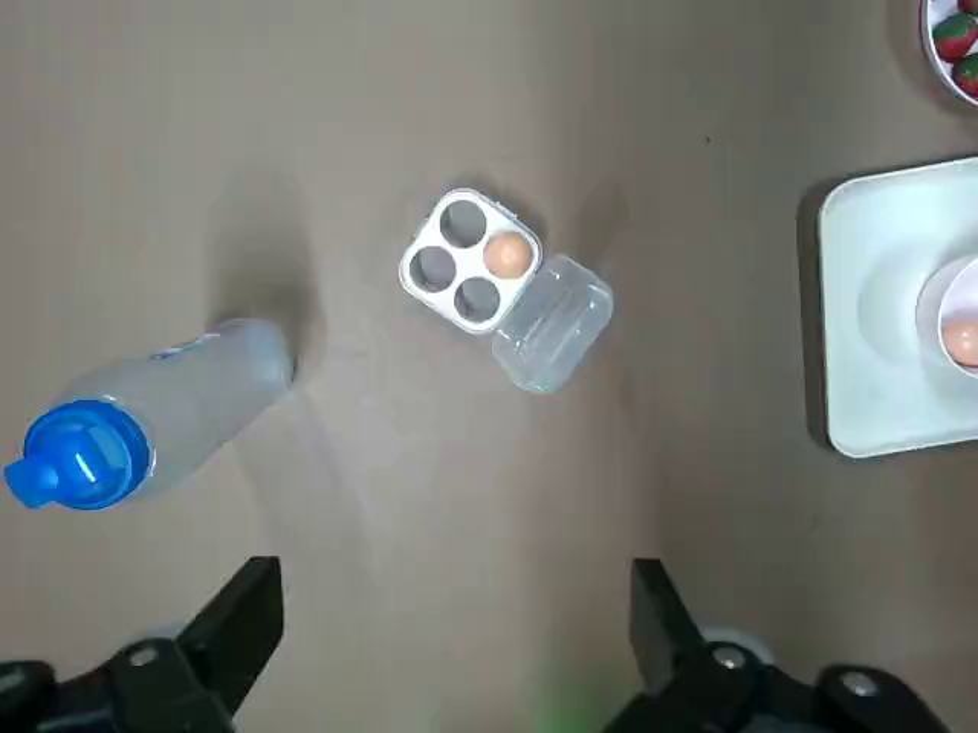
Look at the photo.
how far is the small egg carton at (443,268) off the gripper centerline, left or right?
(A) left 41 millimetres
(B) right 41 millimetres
(A) left 41 millimetres
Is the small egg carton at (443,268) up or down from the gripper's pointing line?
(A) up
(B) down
(A) up
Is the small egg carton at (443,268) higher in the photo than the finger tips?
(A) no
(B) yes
(B) yes
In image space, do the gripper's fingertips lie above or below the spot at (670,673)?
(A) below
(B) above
(B) above
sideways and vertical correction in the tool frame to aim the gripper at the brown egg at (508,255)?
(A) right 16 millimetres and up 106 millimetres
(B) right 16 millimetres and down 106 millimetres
(A) right 16 millimetres and up 106 millimetres
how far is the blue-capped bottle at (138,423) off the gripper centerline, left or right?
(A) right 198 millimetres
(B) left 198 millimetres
(B) left 198 millimetres
